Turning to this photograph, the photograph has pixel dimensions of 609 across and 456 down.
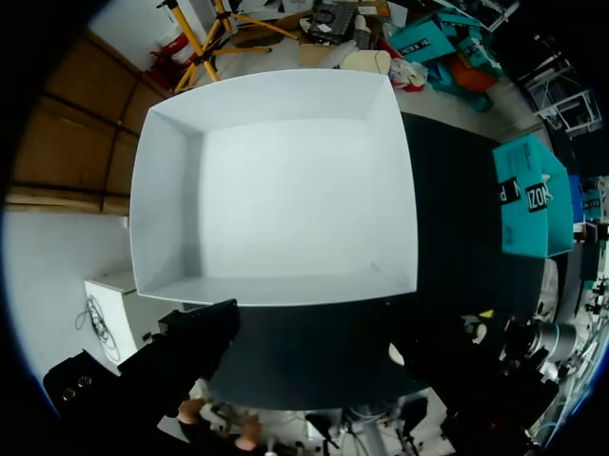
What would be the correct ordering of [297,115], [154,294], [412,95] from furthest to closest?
[412,95] > [297,115] > [154,294]

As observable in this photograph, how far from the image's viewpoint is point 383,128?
0.842 feet

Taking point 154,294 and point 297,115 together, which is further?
point 297,115

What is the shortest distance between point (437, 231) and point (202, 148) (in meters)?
0.500

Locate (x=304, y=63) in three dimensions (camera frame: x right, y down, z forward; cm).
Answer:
(-4.4, -121.9, 105.6)

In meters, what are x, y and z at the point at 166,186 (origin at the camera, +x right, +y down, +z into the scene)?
(-0.256, -0.083, 0.286)

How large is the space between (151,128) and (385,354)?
615 millimetres

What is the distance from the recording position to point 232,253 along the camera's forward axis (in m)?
0.341

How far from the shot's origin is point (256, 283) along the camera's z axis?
297mm

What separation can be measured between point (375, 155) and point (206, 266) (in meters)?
0.364

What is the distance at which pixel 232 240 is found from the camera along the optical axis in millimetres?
341

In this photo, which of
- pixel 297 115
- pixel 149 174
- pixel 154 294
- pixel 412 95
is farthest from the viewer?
pixel 412 95

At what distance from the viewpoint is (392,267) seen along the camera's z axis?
10.75 inches

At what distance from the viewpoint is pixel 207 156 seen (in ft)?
1.106

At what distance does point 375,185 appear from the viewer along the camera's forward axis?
12.98 inches

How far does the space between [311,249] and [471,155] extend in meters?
0.449

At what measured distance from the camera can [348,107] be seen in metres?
0.297

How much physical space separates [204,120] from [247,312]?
0.368m

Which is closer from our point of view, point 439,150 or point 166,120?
point 166,120

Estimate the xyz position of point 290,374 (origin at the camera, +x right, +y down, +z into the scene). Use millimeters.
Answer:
(-41, 299, 348)

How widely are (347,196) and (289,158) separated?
0.123m

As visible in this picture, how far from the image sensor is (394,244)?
26.4 cm

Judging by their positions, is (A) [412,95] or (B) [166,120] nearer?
(B) [166,120]
